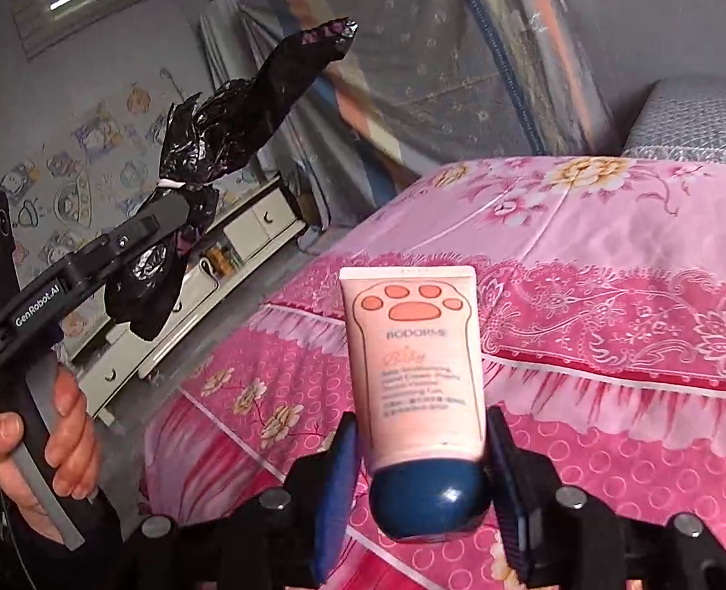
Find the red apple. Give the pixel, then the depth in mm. no red apple visible
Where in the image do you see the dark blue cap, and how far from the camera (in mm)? (431, 501), 87 mm
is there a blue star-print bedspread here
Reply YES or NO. NO
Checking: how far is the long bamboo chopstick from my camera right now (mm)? no long bamboo chopstick visible
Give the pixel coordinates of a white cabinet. (250, 231)
